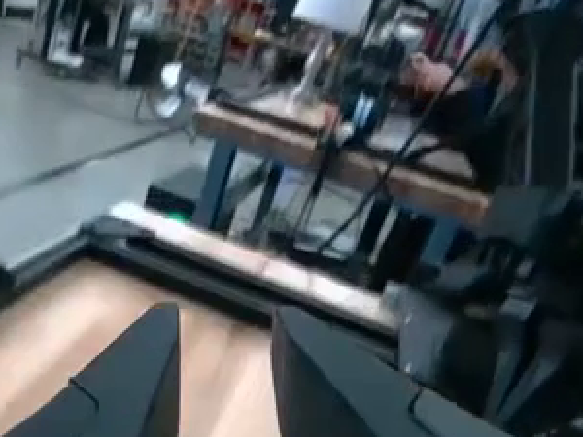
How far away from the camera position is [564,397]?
364 mm

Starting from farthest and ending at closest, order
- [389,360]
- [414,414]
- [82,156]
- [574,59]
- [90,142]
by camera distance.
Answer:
[90,142] > [82,156] > [574,59] > [389,360] > [414,414]

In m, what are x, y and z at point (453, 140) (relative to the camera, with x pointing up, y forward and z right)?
(0.202, 1.737, 0.410)

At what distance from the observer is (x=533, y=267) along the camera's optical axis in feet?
1.318

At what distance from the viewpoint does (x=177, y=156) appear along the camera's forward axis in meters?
4.121

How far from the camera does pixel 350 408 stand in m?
0.074

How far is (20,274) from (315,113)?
1492 mm

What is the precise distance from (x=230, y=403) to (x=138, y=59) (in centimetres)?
472.7

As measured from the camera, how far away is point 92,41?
4884 millimetres

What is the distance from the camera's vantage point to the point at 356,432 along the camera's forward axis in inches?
2.89

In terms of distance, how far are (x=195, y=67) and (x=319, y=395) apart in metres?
4.888

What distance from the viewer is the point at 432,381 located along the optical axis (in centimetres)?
54.3

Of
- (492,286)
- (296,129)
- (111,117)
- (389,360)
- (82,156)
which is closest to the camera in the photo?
(492,286)

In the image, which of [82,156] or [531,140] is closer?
[531,140]

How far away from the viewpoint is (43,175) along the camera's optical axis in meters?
3.036

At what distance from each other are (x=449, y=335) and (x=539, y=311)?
0.195 meters

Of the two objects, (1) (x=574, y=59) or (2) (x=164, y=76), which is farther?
(2) (x=164, y=76)

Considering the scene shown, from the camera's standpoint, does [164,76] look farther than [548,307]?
Yes

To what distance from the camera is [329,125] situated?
5.375 ft

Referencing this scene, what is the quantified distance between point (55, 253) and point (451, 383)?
1.172ft

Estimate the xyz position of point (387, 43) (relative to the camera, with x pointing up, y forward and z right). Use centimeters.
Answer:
(45.8, 172.2, 24.1)

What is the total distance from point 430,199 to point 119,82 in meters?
4.154

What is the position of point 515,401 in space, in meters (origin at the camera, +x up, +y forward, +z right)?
(-0.100, 0.367, 0.120)
